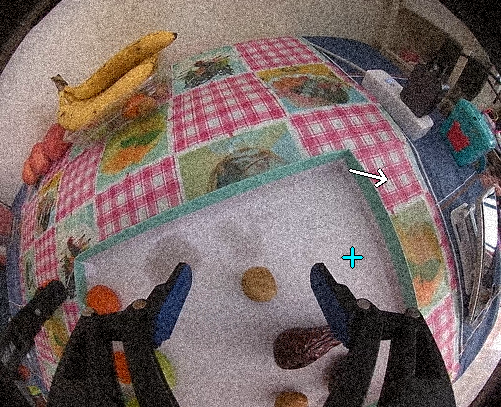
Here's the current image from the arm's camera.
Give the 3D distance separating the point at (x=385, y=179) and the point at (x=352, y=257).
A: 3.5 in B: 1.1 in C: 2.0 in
A
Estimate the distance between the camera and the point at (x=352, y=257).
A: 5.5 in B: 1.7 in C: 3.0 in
A
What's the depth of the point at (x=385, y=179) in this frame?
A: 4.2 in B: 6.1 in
B
